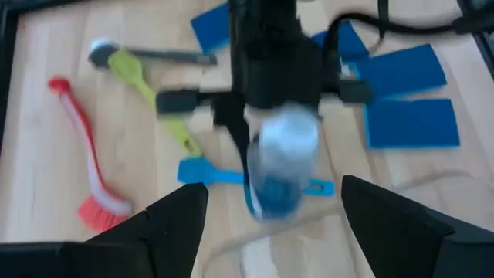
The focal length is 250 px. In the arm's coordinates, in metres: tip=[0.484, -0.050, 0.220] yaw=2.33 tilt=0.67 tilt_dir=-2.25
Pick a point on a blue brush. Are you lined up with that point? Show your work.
Blue brush: at (197, 171)
Where the gripper would land if lowered vertically: (276, 210)
Gap right in the image ~ -0.097 m
Gap up in the image ~ 0.048 m
Image right, in the arm's axes = (cos(yaw), sin(yaw)) = (cos(2.33), sin(2.33)) = (-0.688, 0.725)
Image up, in the arm's axes = (-sin(yaw), cos(yaw)) = (-0.725, -0.688)
Move = gap right * image right + gap up * image up = -0.097 * (-0.688, 0.725) + 0.048 * (-0.725, -0.688) = (0.032, -0.103) m
New position = tip + move = (0.484, -0.050) + (0.032, -0.103) = (0.516, -0.153) m
Length of the move = sqrt(0.032**2 + (-0.103)**2) = 0.108 m
Lined up (within 0.02 m)? 0.108 >= 0.02, so no
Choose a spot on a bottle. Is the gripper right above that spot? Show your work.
Bottle: at (282, 150)
Where the gripper would land if lowered vertically: (276, 210)
Gap right in the image ~ 0.006 m
Gap up in the image ~ 0.031 m
Image right, in the arm's axes = (cos(yaw), sin(yaw)) = (cos(2.33), sin(2.33)) = (-0.688, 0.725)
Image up, in the arm's axes = (-sin(yaw), cos(yaw)) = (-0.725, -0.688)
Move = gap right * image right + gap up * image up = 0.006 * (-0.688, 0.725) + 0.031 * (-0.725, -0.688) = (-0.027, -0.017) m
New position = tip + move = (0.484, -0.050) + (-0.027, -0.017) = (0.457, -0.067) m
Length of the move = sqrt((-0.027)**2 + (-0.017)**2) = 0.032 m
Lined up (within 0.02 m)? 0.032 >= 0.02, so no
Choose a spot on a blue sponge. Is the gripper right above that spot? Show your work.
Blue sponge: at (409, 124)
Where the gripper would land if lowered vertically: (276, 210)
Gap right in the image ~ 0.169 m
Gap up in the image ~ 0.101 m
Image right, in the arm's axes = (cos(yaw), sin(yaw)) = (cos(2.33), sin(2.33)) = (-0.688, 0.725)
Image up, in the arm's axes = (-sin(yaw), cos(yaw)) = (-0.725, -0.688)
Move = gap right * image right + gap up * image up = 0.169 * (-0.688, 0.725) + 0.101 * (-0.725, -0.688) = (-0.189, 0.053) m
New position = tip + move = (0.484, -0.050) + (-0.189, 0.053) = (0.295, 0.003) m
Length of the move = sqrt((-0.189)**2 + 0.053**2) = 0.196 m
Lined up (within 0.02 m)? 0.196 >= 0.02, so no
